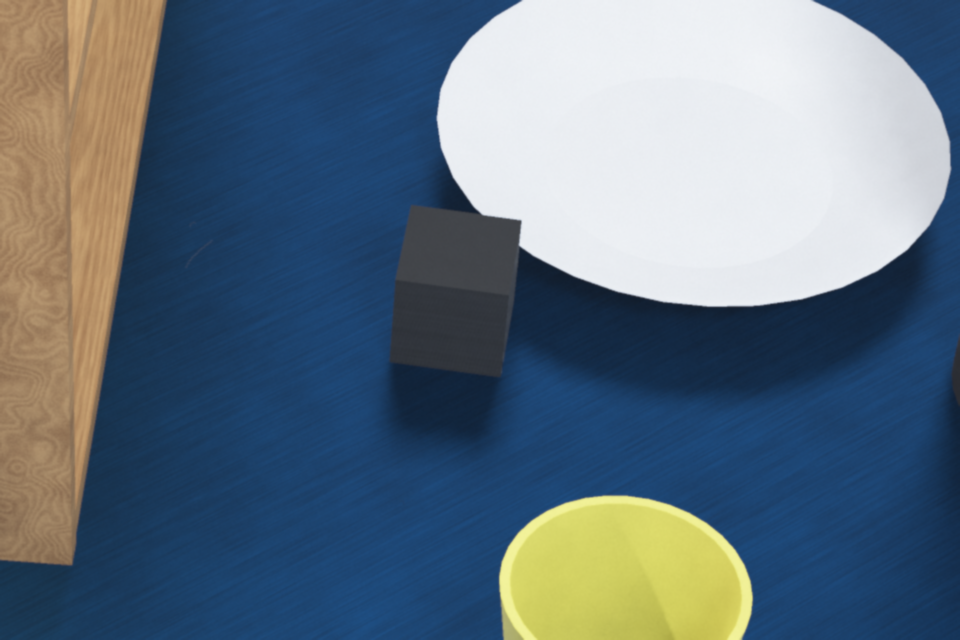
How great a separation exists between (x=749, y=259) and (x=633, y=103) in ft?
0.32

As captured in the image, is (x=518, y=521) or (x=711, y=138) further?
(x=711, y=138)

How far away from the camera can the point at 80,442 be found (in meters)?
1.20

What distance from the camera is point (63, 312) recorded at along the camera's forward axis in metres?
1.09

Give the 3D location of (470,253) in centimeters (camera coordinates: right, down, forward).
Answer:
(-0.3, -2.4, 123.5)

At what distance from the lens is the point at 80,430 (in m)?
1.20

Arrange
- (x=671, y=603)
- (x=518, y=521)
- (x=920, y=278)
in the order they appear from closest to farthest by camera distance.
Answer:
(x=671, y=603) < (x=518, y=521) < (x=920, y=278)

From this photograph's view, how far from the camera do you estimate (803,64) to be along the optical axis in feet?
4.50

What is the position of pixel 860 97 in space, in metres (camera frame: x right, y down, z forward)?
(0.149, -0.087, 1.356)

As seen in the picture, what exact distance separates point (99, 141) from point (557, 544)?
0.32m

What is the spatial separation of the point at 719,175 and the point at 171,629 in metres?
0.31

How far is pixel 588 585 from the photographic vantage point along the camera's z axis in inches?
42.99

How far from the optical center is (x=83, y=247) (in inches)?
49.86

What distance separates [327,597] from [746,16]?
0.34 meters

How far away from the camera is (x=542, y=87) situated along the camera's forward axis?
135.5 cm

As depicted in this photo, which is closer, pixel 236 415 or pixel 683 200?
pixel 236 415

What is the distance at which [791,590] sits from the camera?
1.18m
